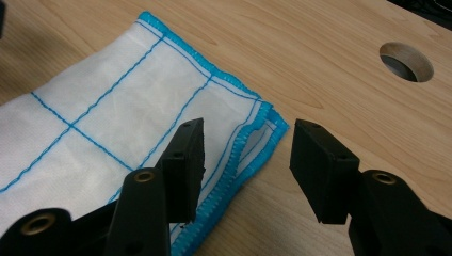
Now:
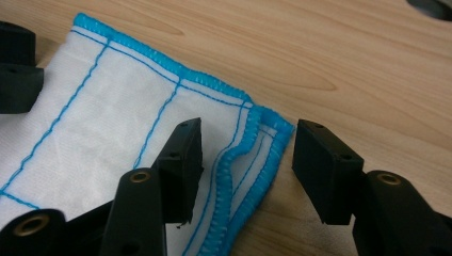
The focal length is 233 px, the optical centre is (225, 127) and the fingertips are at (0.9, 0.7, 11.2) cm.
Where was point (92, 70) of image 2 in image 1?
[147, 54]
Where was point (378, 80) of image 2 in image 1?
[352, 108]
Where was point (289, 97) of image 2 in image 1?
[288, 106]
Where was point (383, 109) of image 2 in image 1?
[352, 128]
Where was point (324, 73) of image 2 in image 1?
[316, 95]
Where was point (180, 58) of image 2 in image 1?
[213, 61]
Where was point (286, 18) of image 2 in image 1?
[294, 51]
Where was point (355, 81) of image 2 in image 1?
[336, 105]
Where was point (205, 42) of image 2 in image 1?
[232, 54]
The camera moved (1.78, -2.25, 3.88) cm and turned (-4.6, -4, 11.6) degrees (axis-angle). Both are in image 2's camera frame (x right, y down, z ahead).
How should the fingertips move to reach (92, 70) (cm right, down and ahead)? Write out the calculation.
In image 1: (147, 54)
Lens distortion: small
Without the rotation = (147, 54) rotated by (4.6, 4, -11.6) degrees = (148, 51)
Disparity in x = 148 - 92 = 56 px
Pixels from centre = 148 - 225 = -77 px
Depth = (focal length · move right - pixels from centre · move ahead) / disparity = (233 · 1.78 - (-77) · 3.88) / 56 = (414.74 - (-298.76)) / 56 = 713.5 / 56 = 12.7 cm
Right of the camera = (x - centre x) · depth / focal length = (92 - 225) · 12.7 / 233 = -7.2 cm
Down from the camera = (y - centre y) · depth / focal length = (70 - 127) · 12.7 / 233 = -3.1 cm
Offset = (right, down, depth) - fingertips = (-7.2, -3.1, 12.7) - (0.9, 0.7, 11.2) = (-8.1, -3.8, 1.5) cm
Is that point where the fingertips would close? no
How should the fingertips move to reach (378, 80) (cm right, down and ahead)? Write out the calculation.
In image 1: (352, 108)
Lens distortion: small
Without the rotation = (352, 108) rotated by (4.6, 4, -11.6) degrees = (367, 60)
Disparity in y = 60 - 80 = -20 px
Pixels from centre = 60 - 127 = -67 px
Depth = (focal length · move down - pixels from centre · move ahead) / disparity = (233 · (-2.25) - (-67) · 3.88) / (-20) = (-524.25 - (-259.96)) / (-20) = -264.29 / (-20) = 13.2 cm
Right of the camera = (x - centre x) · depth / focal length = (378 - 225) · 13.2 / 233 = 8.7 cm
Down from the camera = (y - centre y) · depth / focal length = (80 - 127) · 13.2 / 233 = -2.7 cm
Offset = (right, down, depth) - fingertips = (8.7, -2.7, 13.2) - (0.9, 0.7, 11.2) = (7.8, -3.4, 2.0) cm
Is that point where the fingertips would close? no
